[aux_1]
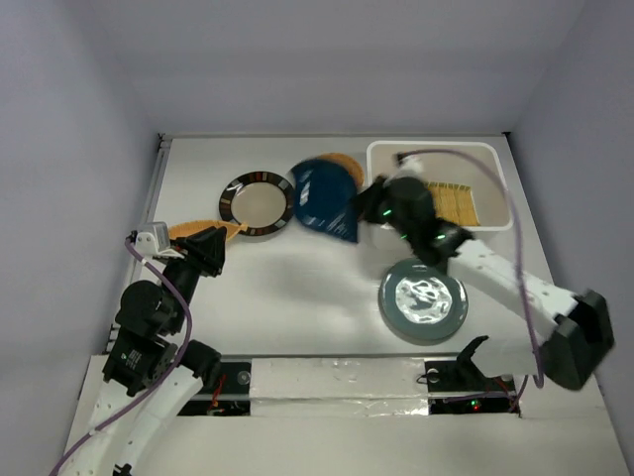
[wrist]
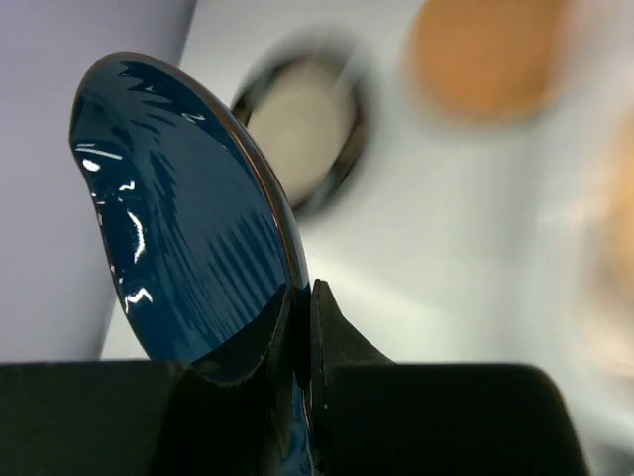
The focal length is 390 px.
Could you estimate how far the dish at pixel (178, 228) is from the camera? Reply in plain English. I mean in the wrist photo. 188 millimetres or so.
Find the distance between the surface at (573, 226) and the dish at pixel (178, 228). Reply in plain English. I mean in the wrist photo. Approximately 288 millimetres.
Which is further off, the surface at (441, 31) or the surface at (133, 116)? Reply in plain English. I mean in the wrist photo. the surface at (441, 31)
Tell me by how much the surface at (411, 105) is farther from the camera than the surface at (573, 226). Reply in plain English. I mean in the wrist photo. The surface at (411, 105) is farther by 105 millimetres.
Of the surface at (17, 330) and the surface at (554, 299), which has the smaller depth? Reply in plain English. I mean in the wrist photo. Going with the surface at (554, 299).
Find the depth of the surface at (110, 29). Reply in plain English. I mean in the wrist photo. Roughly 642 millimetres.
